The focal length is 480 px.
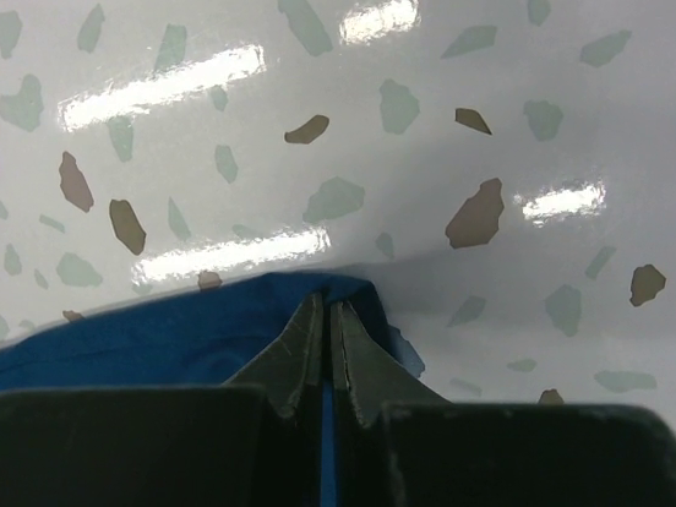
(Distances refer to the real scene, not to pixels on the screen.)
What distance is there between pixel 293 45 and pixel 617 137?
0.282 ft

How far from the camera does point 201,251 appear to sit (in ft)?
0.532

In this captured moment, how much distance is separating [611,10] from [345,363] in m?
0.099

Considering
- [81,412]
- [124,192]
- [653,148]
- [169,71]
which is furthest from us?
[124,192]

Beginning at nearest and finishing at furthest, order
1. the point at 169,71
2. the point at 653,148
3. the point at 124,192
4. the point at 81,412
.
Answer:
the point at 81,412
the point at 653,148
the point at 169,71
the point at 124,192

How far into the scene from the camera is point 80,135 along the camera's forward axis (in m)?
0.155

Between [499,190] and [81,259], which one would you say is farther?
[81,259]

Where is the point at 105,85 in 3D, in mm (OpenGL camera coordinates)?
(-71, 52, -146)

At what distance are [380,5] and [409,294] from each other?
0.082 m

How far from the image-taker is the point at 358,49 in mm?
125

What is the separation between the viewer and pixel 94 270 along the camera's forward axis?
177 millimetres

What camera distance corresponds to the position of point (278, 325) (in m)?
0.167

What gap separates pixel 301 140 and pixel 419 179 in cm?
3.5

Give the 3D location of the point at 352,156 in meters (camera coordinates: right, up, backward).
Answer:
(0.004, 0.028, -0.137)

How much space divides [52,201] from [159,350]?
67 mm

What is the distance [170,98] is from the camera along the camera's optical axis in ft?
0.467

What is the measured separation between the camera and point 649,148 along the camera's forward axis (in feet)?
0.387

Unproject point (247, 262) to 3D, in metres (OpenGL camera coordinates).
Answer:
(-0.030, -0.003, -0.159)

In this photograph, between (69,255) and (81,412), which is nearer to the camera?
(81,412)

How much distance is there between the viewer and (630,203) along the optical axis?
124 mm

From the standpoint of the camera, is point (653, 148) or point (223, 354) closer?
point (653, 148)

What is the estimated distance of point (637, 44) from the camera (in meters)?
0.110

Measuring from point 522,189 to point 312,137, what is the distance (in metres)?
0.059
